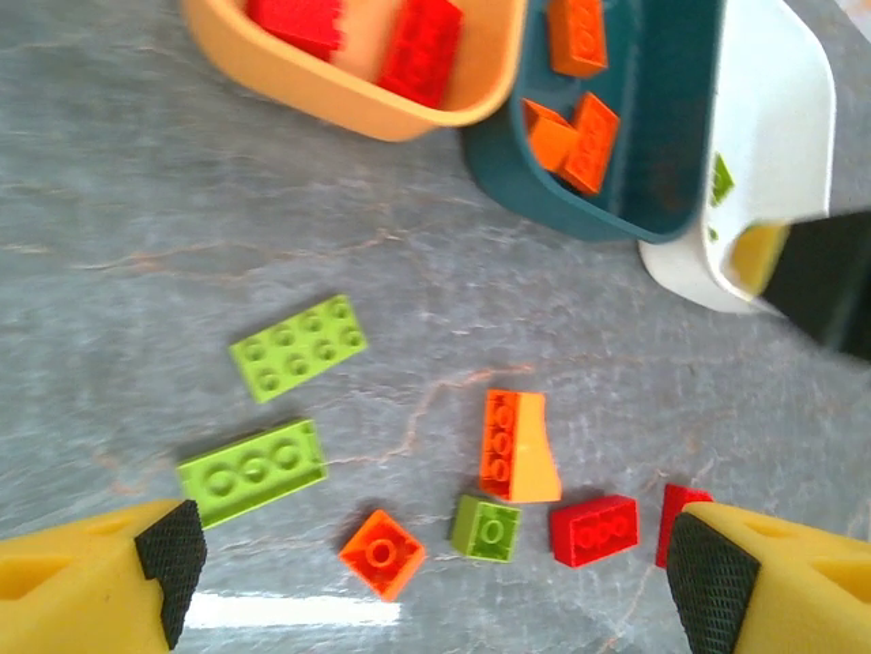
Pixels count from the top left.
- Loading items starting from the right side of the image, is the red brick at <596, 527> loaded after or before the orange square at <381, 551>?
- Before
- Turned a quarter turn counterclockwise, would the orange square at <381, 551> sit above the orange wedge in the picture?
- No
